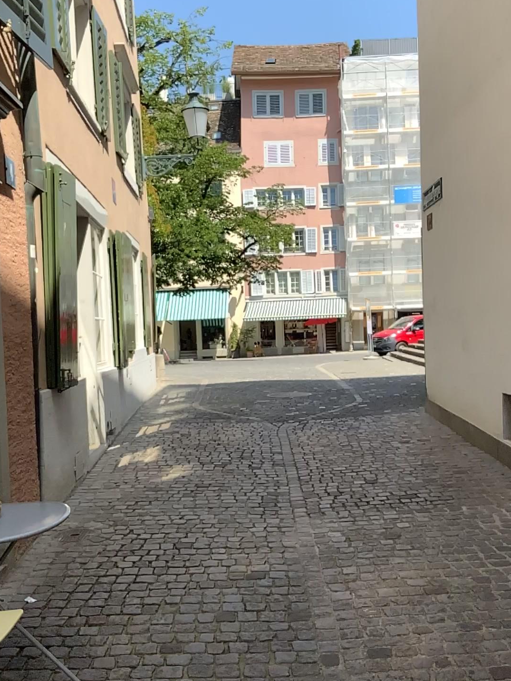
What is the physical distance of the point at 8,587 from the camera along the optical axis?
12.2 ft

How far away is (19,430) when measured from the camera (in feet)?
14.3

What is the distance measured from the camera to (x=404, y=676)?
2.79 m

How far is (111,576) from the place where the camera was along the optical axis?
12.8 feet

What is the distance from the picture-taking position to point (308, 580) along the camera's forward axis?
381 cm

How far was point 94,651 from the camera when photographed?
3.07 metres

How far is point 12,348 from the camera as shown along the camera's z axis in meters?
4.36

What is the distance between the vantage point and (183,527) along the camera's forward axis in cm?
478

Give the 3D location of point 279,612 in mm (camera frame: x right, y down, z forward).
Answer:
(109, 1236, 3427)

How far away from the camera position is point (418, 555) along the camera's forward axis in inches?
159
